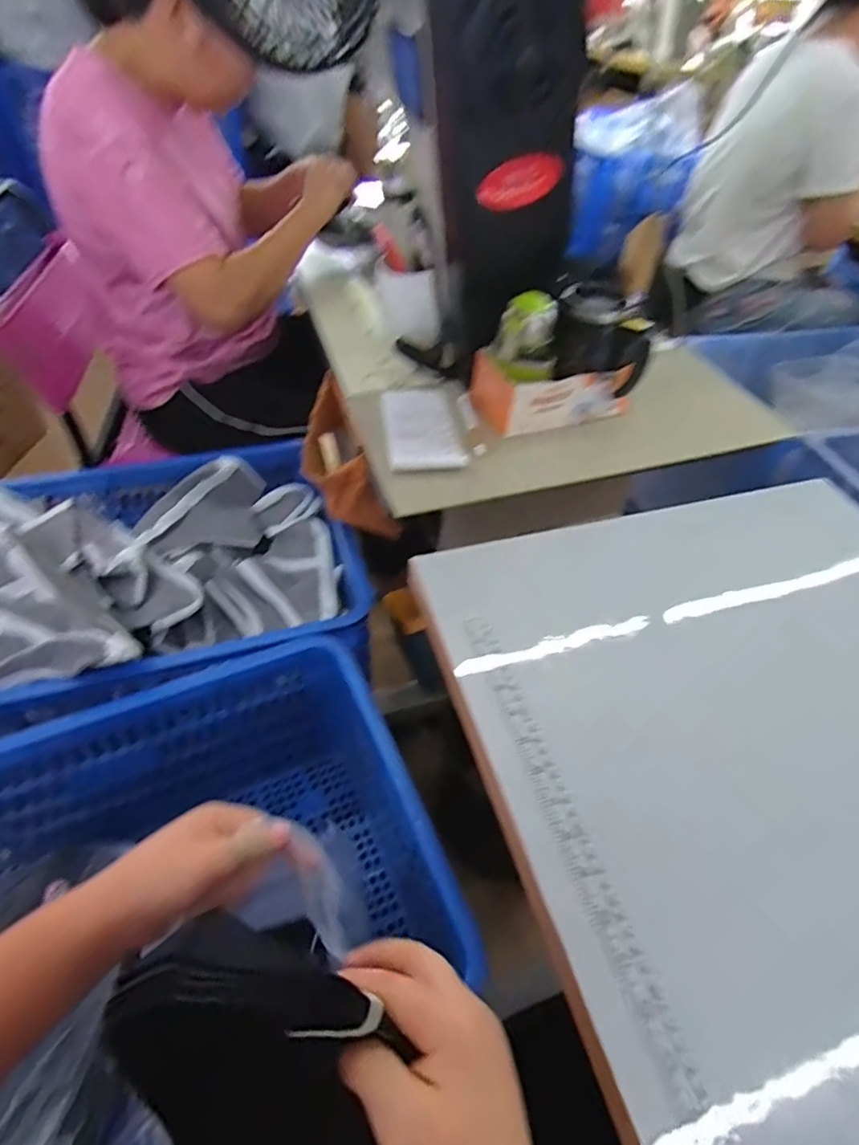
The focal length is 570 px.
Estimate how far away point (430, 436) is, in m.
0.71
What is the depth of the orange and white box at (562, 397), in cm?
74.8
